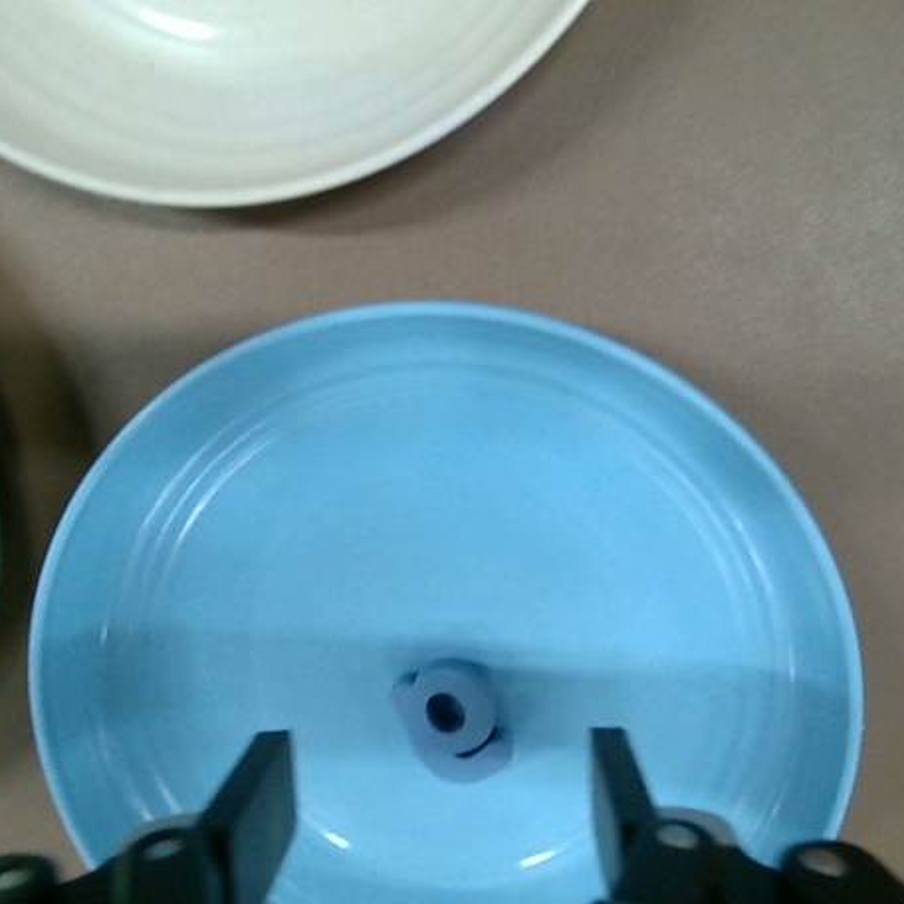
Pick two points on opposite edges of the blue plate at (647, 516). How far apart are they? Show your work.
Actual size ≈ 19.3 cm
Opposite edges: (32, 627), (853, 627)
Size in the image = 853 - 32 = 821 px
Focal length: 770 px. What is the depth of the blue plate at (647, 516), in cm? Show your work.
Distance from the camera = focal length * actual size / size in the image = 770 * 19.3 / 821 = 18.1 cm
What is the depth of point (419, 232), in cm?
18.7
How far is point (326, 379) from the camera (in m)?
0.18
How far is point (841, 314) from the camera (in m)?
0.18
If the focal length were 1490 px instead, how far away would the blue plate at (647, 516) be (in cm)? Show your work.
Distance from the camera = focal length * actual size / size in the image = 1490 * 19.3 / 821 = 35.0 cm
